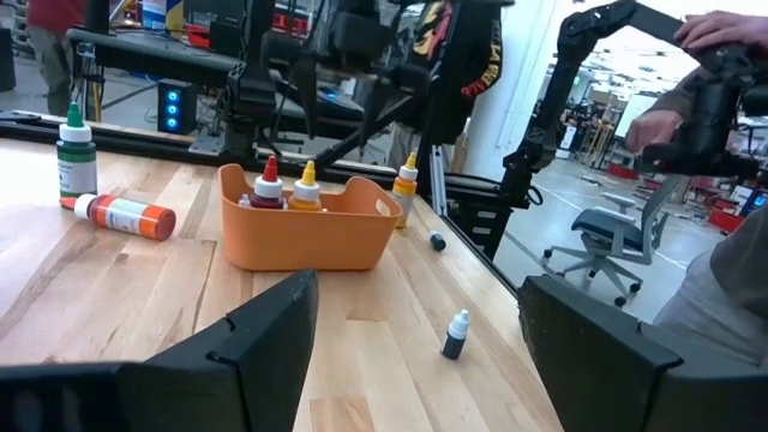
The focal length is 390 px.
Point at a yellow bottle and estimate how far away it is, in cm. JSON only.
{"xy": [403, 191], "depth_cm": 64.1}
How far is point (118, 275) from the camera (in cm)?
37.9
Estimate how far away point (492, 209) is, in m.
1.066
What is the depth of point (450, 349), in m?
0.373
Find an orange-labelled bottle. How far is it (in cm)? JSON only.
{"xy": [118, 214], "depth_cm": 42.7}
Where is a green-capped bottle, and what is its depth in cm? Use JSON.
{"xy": [76, 148], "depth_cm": 44.3}
